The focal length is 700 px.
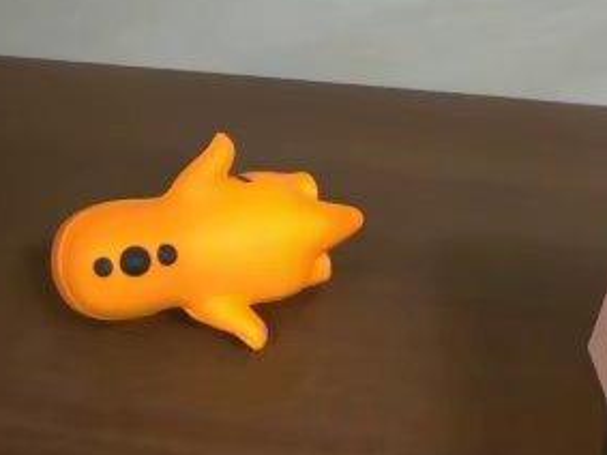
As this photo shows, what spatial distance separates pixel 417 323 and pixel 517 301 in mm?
60

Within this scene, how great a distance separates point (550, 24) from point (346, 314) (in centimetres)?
34.3

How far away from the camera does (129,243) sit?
317mm

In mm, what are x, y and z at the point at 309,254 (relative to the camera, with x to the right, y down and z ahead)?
(3, 13, 350)

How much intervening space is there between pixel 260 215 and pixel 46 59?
0.405 meters

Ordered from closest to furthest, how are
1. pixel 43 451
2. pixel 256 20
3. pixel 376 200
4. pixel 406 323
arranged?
pixel 43 451 < pixel 406 323 < pixel 376 200 < pixel 256 20

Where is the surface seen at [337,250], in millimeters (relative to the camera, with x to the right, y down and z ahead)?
(20, 12, 411)

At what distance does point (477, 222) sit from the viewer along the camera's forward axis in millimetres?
441

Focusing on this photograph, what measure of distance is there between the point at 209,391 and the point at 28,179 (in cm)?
22.8

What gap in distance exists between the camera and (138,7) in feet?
1.961

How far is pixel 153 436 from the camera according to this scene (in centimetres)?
29.6

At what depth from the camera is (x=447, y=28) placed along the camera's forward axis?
57.7 centimetres

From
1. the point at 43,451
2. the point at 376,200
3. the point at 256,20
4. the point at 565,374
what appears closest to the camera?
the point at 43,451

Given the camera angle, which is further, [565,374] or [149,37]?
[149,37]

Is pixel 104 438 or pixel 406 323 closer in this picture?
pixel 104 438

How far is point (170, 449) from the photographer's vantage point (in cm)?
29.2

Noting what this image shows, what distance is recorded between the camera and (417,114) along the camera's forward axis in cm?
57.2

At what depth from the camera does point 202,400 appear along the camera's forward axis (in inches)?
12.36

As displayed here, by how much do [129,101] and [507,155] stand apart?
304 mm

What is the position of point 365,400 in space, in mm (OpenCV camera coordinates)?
(27, 76, 319)

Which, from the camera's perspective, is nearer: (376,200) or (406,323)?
(406,323)

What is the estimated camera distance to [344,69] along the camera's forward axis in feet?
1.995

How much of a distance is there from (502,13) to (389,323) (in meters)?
0.325
